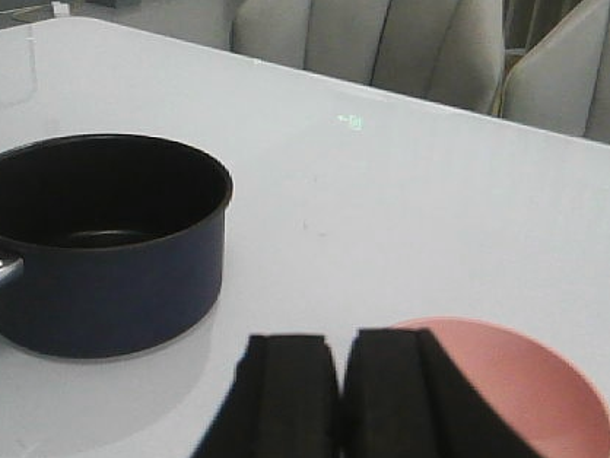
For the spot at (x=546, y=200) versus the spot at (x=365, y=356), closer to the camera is the spot at (x=365, y=356).
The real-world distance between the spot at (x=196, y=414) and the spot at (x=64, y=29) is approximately 848 millimetres.
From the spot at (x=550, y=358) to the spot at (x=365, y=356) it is 322 millimetres.
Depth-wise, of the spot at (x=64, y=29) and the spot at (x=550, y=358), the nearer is the spot at (x=550, y=358).
